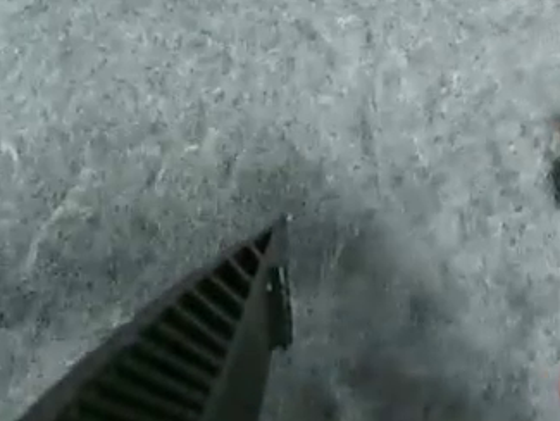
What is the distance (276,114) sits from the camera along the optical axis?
0.232 m

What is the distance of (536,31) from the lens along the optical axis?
0.841 ft

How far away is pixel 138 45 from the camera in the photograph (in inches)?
9.12

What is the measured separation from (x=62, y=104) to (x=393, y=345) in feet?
0.378

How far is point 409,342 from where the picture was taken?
22.0 cm

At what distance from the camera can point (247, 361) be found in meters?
0.112

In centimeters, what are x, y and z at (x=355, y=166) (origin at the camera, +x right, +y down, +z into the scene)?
(2.3, -1.3, 23.2)

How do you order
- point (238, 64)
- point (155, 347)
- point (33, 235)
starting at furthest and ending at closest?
point (238, 64)
point (33, 235)
point (155, 347)

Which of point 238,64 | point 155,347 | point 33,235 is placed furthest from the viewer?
point 238,64

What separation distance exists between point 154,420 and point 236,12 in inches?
6.62

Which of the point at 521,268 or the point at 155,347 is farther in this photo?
the point at 521,268

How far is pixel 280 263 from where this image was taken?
5.06 inches

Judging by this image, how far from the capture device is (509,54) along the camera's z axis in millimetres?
252

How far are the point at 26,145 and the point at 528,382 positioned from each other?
0.154 m

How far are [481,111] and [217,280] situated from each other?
5.99 inches

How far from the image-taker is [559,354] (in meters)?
0.225

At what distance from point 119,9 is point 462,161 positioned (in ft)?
0.378

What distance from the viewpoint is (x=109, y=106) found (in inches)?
8.86

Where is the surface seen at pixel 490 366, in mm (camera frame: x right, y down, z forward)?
(59, 44, 221)

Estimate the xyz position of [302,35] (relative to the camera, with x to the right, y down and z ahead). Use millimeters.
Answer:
(7, -55, 241)

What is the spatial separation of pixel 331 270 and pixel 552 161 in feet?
0.268

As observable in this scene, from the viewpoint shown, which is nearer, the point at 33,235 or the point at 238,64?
the point at 33,235

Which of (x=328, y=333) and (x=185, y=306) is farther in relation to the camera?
(x=328, y=333)
